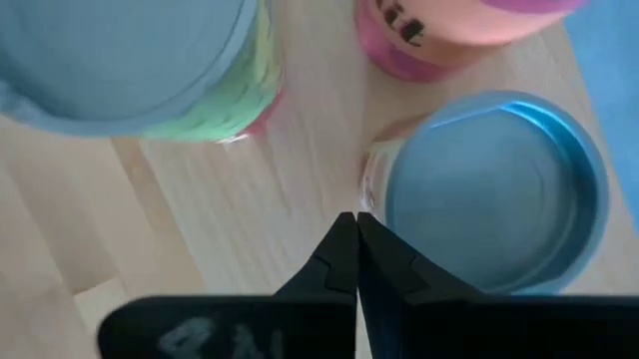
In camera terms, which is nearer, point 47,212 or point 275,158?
point 275,158

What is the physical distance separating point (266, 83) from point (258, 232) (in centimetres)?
7.3

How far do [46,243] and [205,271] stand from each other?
24.0 centimetres

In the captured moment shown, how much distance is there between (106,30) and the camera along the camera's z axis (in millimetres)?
68

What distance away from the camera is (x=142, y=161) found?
289 mm

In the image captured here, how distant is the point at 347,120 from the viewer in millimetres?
149

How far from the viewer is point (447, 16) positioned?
87mm

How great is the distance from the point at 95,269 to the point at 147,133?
29.2 cm

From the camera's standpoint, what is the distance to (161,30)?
6.8 cm

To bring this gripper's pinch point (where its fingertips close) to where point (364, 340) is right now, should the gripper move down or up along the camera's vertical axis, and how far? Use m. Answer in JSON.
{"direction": "down", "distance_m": 0.060}

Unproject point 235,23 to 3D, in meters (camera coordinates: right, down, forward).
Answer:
(-0.017, -0.032, 0.067)

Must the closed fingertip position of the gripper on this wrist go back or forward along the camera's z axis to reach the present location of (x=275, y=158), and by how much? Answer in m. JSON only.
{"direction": "forward", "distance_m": 0.040}

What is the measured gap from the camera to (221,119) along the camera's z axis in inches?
3.56

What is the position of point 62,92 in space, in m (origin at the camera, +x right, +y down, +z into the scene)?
(-0.052, -0.018, 0.066)

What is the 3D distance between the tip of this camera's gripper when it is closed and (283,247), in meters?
0.052

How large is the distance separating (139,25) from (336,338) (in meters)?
0.072

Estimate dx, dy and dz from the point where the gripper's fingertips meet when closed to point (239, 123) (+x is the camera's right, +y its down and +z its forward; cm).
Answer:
(-3.7, -3.8, 0.1)

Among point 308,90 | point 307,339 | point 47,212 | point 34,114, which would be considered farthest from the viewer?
point 47,212

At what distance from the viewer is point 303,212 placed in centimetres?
15.1

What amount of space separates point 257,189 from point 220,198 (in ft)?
0.057

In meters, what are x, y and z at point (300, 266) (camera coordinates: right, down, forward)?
(-0.009, 0.041, 0.153)

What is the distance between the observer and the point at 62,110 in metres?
0.065

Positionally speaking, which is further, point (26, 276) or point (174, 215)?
point (26, 276)

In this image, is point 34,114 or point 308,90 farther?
point 308,90

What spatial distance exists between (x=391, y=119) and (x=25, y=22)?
0.414ft

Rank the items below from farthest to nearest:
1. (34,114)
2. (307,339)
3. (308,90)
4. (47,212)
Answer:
(47,212) → (308,90) → (34,114) → (307,339)

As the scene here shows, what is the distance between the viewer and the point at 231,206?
149mm
